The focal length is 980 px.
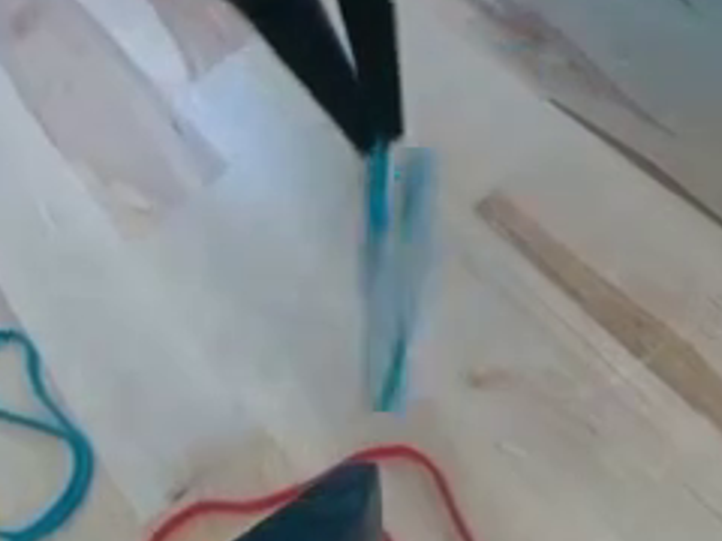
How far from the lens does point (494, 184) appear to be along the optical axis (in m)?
0.300

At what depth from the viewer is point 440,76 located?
0.334 meters

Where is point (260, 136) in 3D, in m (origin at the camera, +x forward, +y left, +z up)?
(0.349, 0.033, 0.045)

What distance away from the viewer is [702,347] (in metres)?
0.245

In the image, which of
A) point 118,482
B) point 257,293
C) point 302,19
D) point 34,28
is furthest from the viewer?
point 34,28

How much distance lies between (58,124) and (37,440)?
0.136 metres

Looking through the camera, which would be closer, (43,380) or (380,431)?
(380,431)

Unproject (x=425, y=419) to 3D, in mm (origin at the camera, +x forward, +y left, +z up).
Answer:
(264, -18, -40)

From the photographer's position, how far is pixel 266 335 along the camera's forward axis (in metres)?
0.301

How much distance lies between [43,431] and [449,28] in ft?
0.615

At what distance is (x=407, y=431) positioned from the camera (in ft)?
0.867

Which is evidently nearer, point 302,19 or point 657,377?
point 302,19

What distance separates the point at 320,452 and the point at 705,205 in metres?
0.127

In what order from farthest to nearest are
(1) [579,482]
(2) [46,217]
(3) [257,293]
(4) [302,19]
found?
(2) [46,217]
(3) [257,293]
(1) [579,482]
(4) [302,19]

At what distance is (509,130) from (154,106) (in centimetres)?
14.0

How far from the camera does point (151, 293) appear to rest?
32.7cm

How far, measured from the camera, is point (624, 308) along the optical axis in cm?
26.0

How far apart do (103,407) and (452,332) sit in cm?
11.1

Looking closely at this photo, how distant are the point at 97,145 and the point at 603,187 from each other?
191 mm

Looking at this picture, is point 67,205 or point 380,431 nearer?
point 380,431

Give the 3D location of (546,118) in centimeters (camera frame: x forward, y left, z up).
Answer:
(30.7, -5.8, 4.7)

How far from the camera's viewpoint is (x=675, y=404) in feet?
0.787

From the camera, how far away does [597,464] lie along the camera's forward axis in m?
0.239
